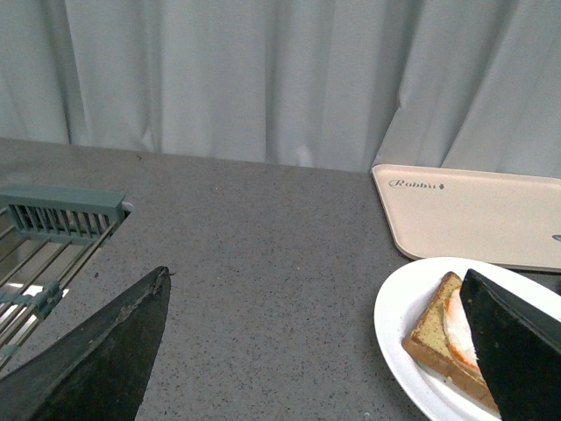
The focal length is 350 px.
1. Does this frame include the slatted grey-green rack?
Yes
